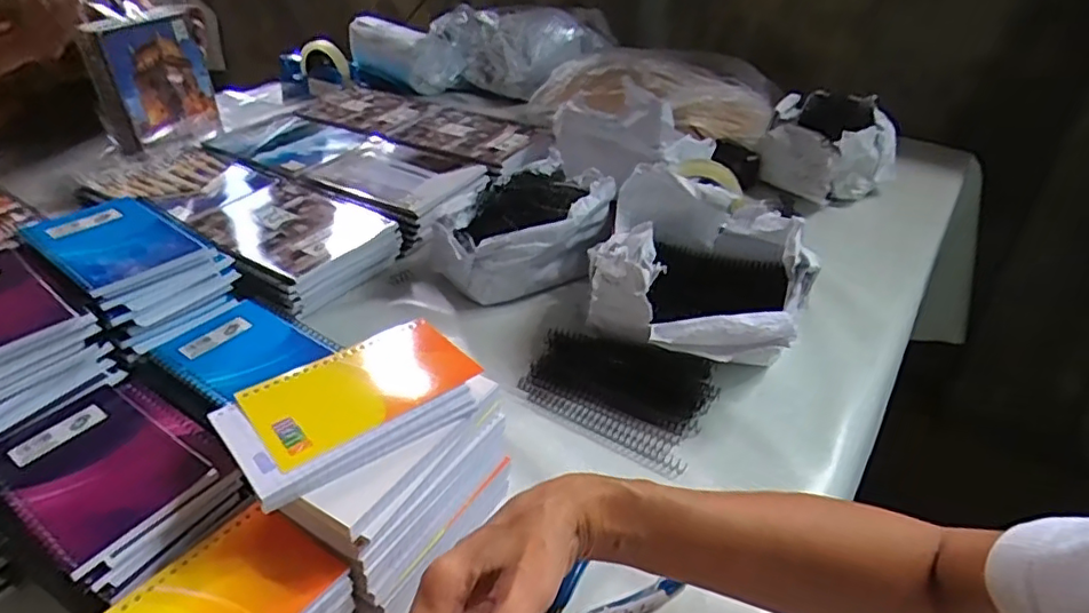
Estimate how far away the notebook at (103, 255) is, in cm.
48.6
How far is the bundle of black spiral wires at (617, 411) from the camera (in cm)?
57.7
